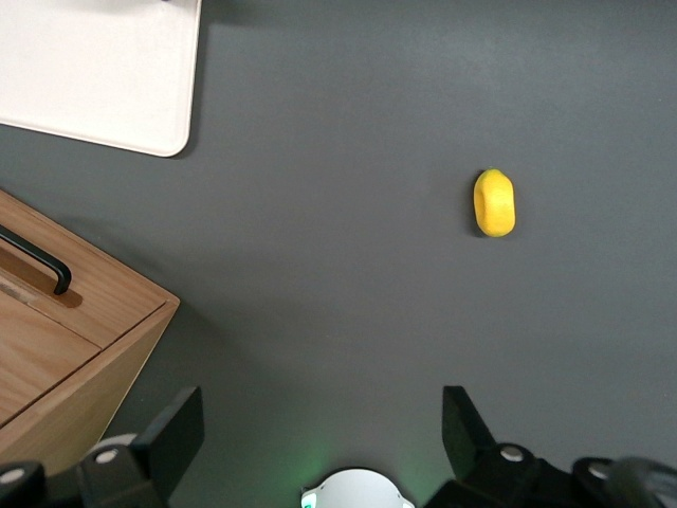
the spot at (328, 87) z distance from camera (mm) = 505
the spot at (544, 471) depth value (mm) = 95
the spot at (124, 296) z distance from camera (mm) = 512
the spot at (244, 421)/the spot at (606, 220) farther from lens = spot at (244, 421)
